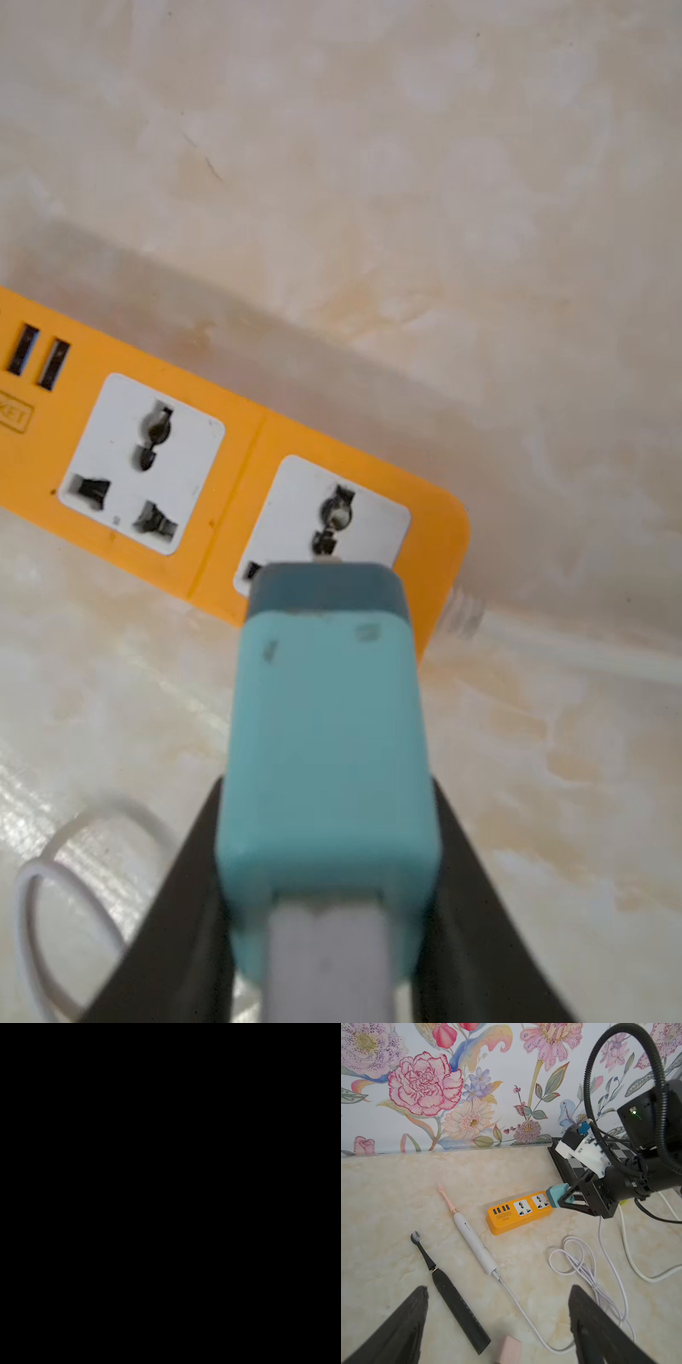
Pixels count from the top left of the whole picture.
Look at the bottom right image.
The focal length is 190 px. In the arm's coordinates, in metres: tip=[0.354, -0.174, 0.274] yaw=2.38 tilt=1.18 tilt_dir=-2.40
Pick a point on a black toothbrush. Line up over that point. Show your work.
Black toothbrush: at (457, 1306)
Spot straight below the gripper: (471, 1341)
Offset right in the picture ≈ -0.027 m
Offset up in the picture ≈ 0.042 m
Picture right, in the arm's axes = (cos(yaw), sin(yaw)) = (cos(2.38), sin(2.38)) = (-0.724, 0.690)
Picture up, in the arm's axes = (-sin(yaw), cos(yaw)) = (-0.690, -0.724)
Move = offset right × picture right + offset up × picture up = -0.027 × (-0.724, 0.690) + 0.042 × (-0.690, -0.724) = (-0.009, -0.049) m
Goal = tip + move = (0.354, -0.174) + (-0.009, -0.049) = (0.345, -0.223) m
Length of the move = √((-0.009)² + (-0.049)²) = 0.050 m
Already lined up (within 0.02 m)? 0.050 ≥ 0.02, so no
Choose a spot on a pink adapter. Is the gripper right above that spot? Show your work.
Pink adapter: at (509, 1348)
Spot straight below the gripper: (471, 1341)
Offset right in the picture ≈ 0.052 m
Offset up in the picture ≈ -0.008 m
Picture right, in the arm's axes = (cos(yaw), sin(yaw)) = (cos(2.38), sin(2.38)) = (-0.724, 0.690)
Picture up, in the arm's axes = (-sin(yaw), cos(yaw)) = (-0.690, -0.724)
Move = offset right × picture right + offset up × picture up = 0.052 × (-0.724, 0.690) + (-0.008) × (-0.690, -0.724) = (-0.032, 0.042) m
Goal = tip + move = (0.354, -0.174) + (-0.032, 0.042) = (0.322, -0.132) m
Length of the move = √((-0.032)² + 0.042²) = 0.053 m
Lined up (within 0.02 m)? 0.053 ≥ 0.02, so no
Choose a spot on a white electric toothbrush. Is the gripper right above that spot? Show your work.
White electric toothbrush: at (474, 1242)
Spot straight below the gripper: (471, 1341)
Offset right in the picture ≈ -0.009 m
Offset up in the picture ≈ 0.145 m
Picture right, in the arm's axes = (cos(yaw), sin(yaw)) = (cos(2.38), sin(2.38)) = (-0.724, 0.690)
Picture up, in the arm's axes = (-sin(yaw), cos(yaw)) = (-0.690, -0.724)
Move = offset right × picture right + offset up × picture up = -0.009 × (-0.724, 0.690) + 0.145 × (-0.690, -0.724) = (-0.094, -0.111) m
Goal = tip + move = (0.354, -0.174) + (-0.094, -0.111) = (0.260, -0.285) m
Length of the move = √((-0.094)² + (-0.111)²) = 0.145 m
Lined up (within 0.02 m)? 0.145 ≥ 0.02, so no
